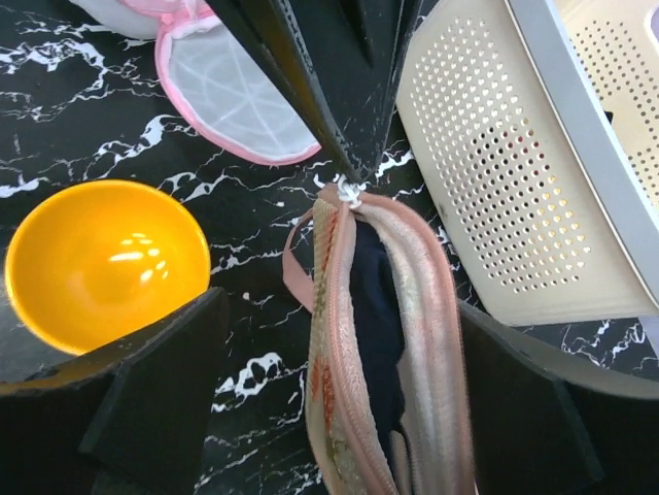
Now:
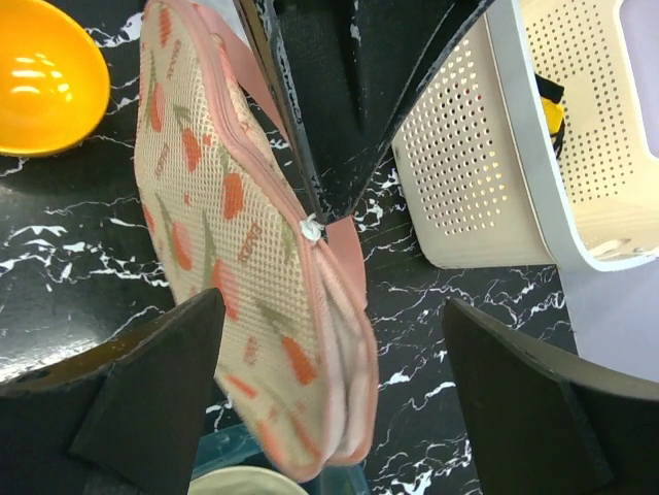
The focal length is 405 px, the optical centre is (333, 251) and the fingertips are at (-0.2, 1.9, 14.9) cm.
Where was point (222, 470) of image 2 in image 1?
out of view
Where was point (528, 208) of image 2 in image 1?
[621, 257]
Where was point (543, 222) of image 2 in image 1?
[642, 268]
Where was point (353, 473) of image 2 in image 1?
out of view
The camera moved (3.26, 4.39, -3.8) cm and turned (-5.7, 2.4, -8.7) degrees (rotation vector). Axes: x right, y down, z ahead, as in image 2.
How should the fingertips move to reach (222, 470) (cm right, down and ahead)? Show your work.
Same point in image 1: out of view, so can't triangulate
Estimated depth ~ 33.6 cm
Right of the camera ~ -9.3 cm
Down from the camera ~ 18.4 cm
From the fingertips = (right, down, depth) - fingertips = (-9.3, 18.4, 33.6) - (-0.2, 1.9, 14.9) = (-9.1, 16.5, 18.7) cm
Would closing now pinch that exact spot? no
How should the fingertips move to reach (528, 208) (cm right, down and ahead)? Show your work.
Same point in image 1: (621, 257)
Lens distortion: small
Corrected for the turn = (621, 257) rotated by (5.7, -2.4, 8.7) degrees = (595, 258)
Shift in x = 595 - 528 = 67 px
Pixels from centre = 595 - 333 = 262 px
Depth = (focal length * move right - pixels from centre * move ahead) / shift = (405 * 3.26 - 262 * (-3.8)) / 67 = (1320.3 - (-995.6)) / 67 = 2315.9 / 67 = 34.6 cm
Right of the camera = (x - centre x) * depth / focal length = (528 - 333) * 34.6 / 405 = 16.7 cm
Down from the camera = (y - centre y) * depth / focal length = (208 - 251) * 34.6 / 405 = -3.7 cm
From the fingertips = (right, down, depth) - fingertips = (16.7, -3.7, 34.6) - (-0.2, 1.9, 14.9) = (16.9, -5.6, 19.7) cm
Would closing now pinch that exact spot? no
